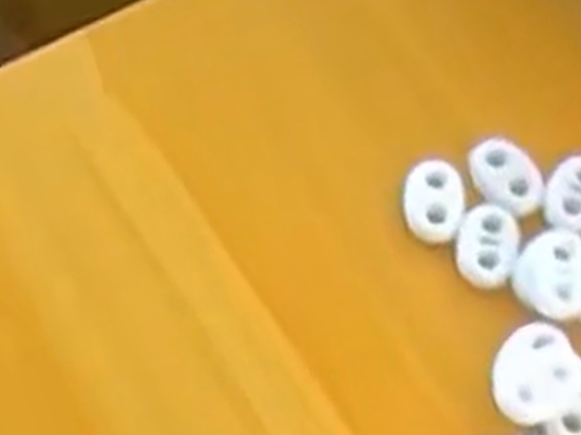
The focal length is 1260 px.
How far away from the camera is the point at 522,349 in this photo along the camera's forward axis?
11.86 inches

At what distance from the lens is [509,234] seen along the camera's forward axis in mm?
321

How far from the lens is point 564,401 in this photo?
29.7 centimetres

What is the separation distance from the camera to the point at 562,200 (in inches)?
12.84

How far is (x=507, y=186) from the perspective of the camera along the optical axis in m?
0.33

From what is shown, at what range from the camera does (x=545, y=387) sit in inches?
11.62
